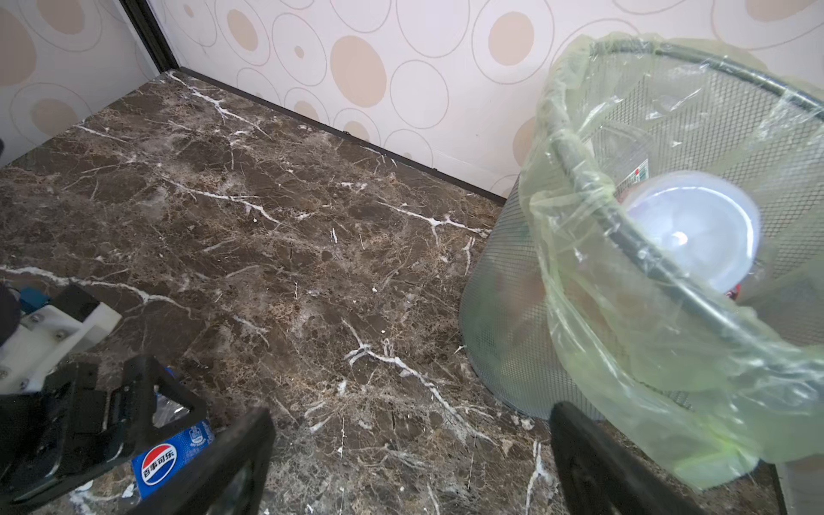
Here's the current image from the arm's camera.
<question>Is the bin at (499, 339) leftward or rightward of the gripper?</question>
<answer>right</answer>
<question>Is the pale green bag at (668, 356) leftward or rightward of the gripper?</question>
<answer>right</answer>
<question>What's the depth of the pale green bag at (668, 356) in this frame? Answer in cm.</question>
<answer>11.9</answer>
<question>Determine if the end effector, advanced 20 cm along its pointing direction, would still be short of the bin at (499, 339). True or false?</question>
<answer>False.</answer>
